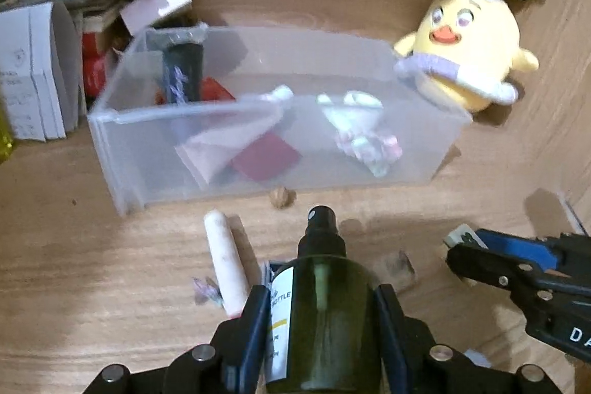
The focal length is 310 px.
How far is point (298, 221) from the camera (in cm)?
21.1
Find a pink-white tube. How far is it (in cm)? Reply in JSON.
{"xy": [224, 263], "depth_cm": 16.1}
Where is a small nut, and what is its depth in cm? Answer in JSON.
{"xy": [281, 198], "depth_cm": 21.4}
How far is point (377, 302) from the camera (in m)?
0.11
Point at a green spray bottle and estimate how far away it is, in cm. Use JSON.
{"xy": [324, 324], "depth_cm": 9.3}
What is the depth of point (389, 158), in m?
0.23
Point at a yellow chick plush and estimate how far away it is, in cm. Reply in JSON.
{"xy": [466, 54], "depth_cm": 31.3}
